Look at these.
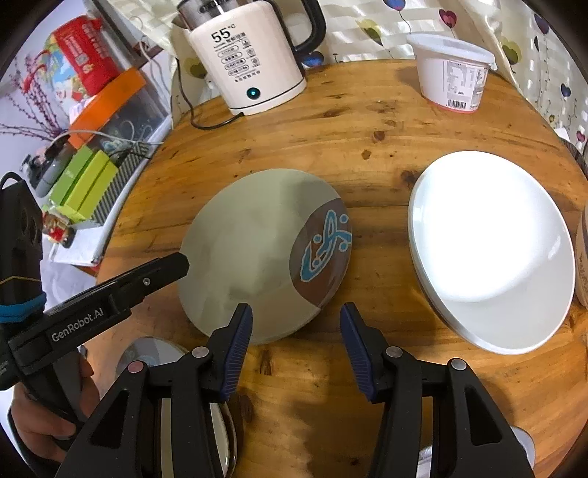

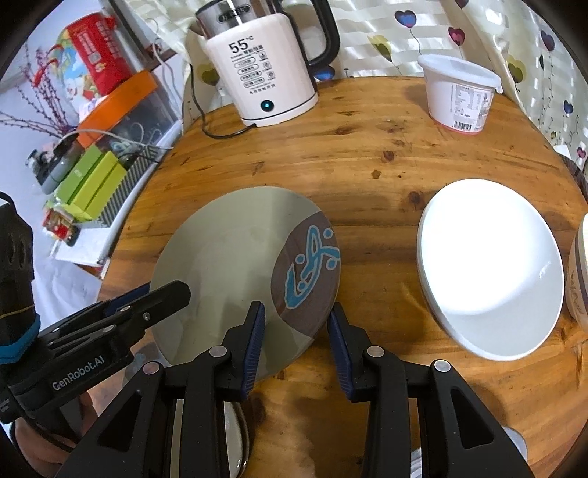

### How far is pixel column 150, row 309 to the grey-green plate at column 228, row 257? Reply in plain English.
They're about 6.9 centimetres apart.

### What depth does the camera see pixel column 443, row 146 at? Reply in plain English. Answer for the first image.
Roughly 17.2 centimetres.

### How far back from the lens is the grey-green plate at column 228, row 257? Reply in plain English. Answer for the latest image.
It's roughly 16.2 centimetres from the lens.

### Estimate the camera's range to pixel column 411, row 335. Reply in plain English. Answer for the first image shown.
I'd estimate 12.0 centimetres.

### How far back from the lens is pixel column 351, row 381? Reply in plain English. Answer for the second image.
Maybe 6.7 centimetres.

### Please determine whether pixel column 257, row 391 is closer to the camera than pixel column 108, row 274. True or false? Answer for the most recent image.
true

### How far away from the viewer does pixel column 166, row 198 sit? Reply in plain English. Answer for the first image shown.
I'd say 27.6 centimetres.

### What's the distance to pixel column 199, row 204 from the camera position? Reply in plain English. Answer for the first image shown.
Estimated at 24.0 centimetres.

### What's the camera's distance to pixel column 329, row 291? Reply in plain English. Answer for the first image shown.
The camera is 13.0 centimetres from pixel column 329, row 291.

